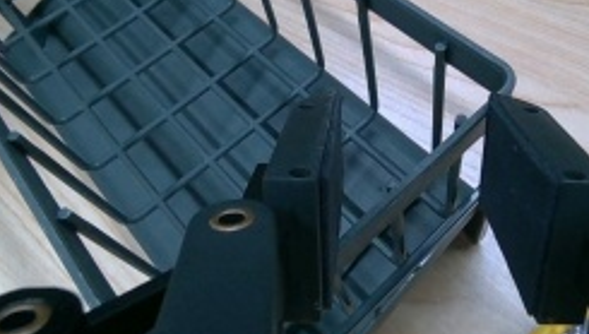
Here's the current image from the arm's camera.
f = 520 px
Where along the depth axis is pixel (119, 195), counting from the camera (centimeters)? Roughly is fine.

Estimated at 21 cm.

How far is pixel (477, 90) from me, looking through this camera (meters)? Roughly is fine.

0.22 m.

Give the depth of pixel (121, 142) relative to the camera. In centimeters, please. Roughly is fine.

That's 22 cm.

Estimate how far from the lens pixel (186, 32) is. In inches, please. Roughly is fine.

9 in.

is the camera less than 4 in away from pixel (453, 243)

Nope

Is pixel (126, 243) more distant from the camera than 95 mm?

Yep

